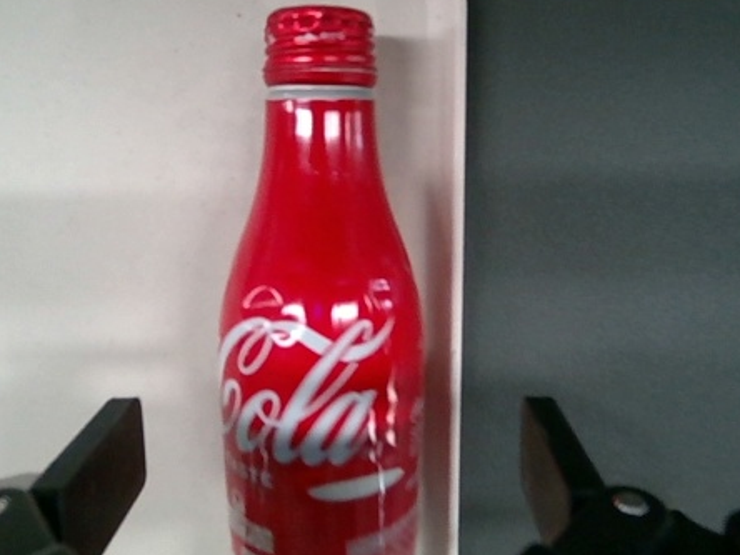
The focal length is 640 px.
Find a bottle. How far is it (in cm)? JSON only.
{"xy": [319, 350], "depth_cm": 14.4}
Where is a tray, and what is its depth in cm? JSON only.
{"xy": [45, 89], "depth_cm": 18.6}
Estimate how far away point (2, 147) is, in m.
0.19
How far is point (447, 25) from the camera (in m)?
0.18
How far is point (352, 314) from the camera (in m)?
0.15
